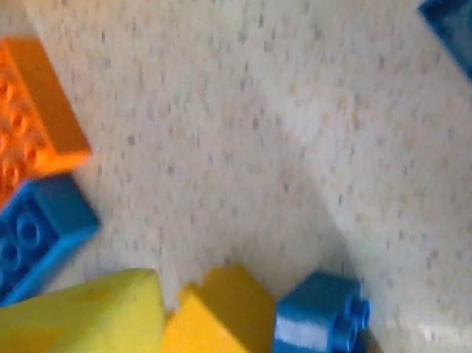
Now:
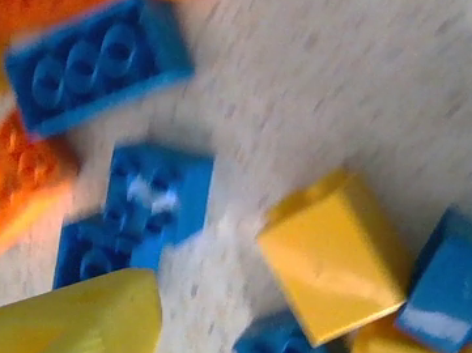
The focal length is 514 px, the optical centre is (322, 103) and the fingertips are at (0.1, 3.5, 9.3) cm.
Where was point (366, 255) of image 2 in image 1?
[235, 340]
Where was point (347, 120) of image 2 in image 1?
[216, 223]
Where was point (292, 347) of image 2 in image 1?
out of view
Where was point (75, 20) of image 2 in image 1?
out of view
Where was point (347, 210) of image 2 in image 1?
[203, 306]
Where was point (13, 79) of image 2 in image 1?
out of view
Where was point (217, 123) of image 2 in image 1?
[129, 258]
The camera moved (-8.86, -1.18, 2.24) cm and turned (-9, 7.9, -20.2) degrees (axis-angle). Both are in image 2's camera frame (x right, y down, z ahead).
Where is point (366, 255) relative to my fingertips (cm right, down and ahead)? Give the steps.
In image 1: (235, 340)
Lens distortion: small
Without the rotation = (235, 340) rotated by (9, -7.9, 20.2) degrees = (105, 202)
Disparity in x = 105 − 366 = -261 px
Pixels from centre = 105 − 322 = -217 px
Depth = (focal length × move right − pixels from centre × move ahead) / disparity = (514 × (-8.86) − (-217) × 2.24) / (-261) = (-4554.04 − (-486.08)) / (-261) = -4067.96 / (-261) = 15.6 cm
Right of the camera = (x − centre x) × depth / focal length = (366 − 322) × 15.6 / 514 = 1.3 cm
Down from the camera = (y − centre y) × depth / focal length = (255 − 103) × 15.6 / 514 = 4.6 cm
From the fingertips = (right, down, depth) − fingertips = (1.3, 4.6, 15.6) − (0.1, 3.5, 9.3) = (1.2, 1.1, 6.3) cm
Would closing now pinch that exact spot? no
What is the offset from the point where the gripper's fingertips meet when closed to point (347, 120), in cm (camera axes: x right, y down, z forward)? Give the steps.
In image 1: (216, 223)
Lens distortion: small
Without the rotation = (216, 223) rotated by (9, -7.9, 20.2) degrees = (121, 88)
Disparity in x = 121 − 347 = -226 px
Pixels from centre = 121 − 322 = -201 px
Depth = (focal length × move right − pixels from centre × move ahead) / disparity = (514 × (-8.86) − (-201) × 2.24) / (-226) = (-4554.04 − (-450.24)) / (-226) = -4103.8 / (-226) = 18.2 cm
Right of the camera = (x − centre x) × depth / focal length = (347 − 322) × 18.2 / 514 = 0.9 cm
Down from the camera = (y − centre y) × depth / focal length = (120 − 103) × 18.2 / 514 = 0.6 cm
From the fingertips = (right, down, depth) − fingertips = (0.9, 0.6, 18.2) − (0.1, 3.5, 9.3) = (0.8, -2.9, 8.9) cm
Would closing now pinch that exact spot? no
